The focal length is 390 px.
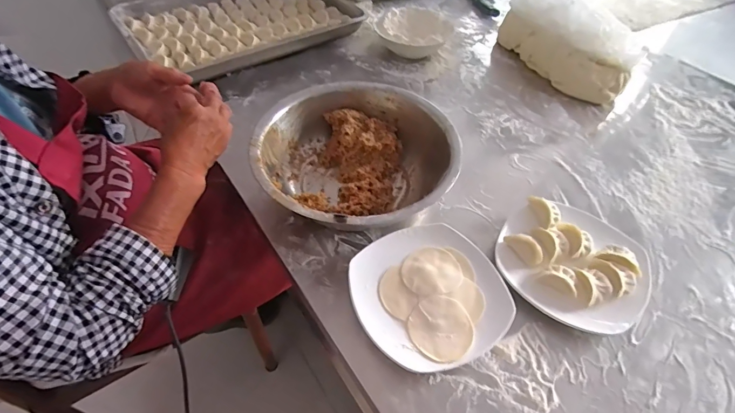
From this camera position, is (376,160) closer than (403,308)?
No

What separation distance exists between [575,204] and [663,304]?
0.172 metres

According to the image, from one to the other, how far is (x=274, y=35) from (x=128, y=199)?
0.506 m

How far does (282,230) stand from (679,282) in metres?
0.532

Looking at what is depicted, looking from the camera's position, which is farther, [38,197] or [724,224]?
[724,224]

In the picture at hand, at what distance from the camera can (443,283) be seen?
0.476 metres

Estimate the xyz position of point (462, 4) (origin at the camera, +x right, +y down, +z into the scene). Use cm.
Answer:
(25.5, -54.3, 105.0)

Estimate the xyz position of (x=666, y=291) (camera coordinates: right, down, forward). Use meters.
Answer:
(0.384, 0.110, 0.506)

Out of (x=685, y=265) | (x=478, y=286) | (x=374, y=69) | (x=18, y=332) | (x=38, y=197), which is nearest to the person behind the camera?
(x=18, y=332)

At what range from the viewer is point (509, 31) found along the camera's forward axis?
0.875 meters

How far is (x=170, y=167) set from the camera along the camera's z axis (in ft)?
1.388

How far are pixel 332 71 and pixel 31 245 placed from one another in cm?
59.2

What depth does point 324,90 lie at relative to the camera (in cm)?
61.2

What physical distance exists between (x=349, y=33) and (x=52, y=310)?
74.9 cm

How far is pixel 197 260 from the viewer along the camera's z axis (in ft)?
1.837

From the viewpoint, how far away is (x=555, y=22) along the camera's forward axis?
0.765 meters

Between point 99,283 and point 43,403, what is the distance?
0.358 meters

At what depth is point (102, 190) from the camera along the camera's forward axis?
18.37 inches

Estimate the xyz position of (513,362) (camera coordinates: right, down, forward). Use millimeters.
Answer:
(163, 175, 437)

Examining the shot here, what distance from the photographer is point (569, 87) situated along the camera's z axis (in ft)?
2.519

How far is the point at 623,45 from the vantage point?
714 mm

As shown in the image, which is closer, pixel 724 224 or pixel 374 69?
pixel 724 224

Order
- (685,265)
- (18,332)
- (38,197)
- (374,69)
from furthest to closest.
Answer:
(374,69) → (685,265) → (38,197) → (18,332)
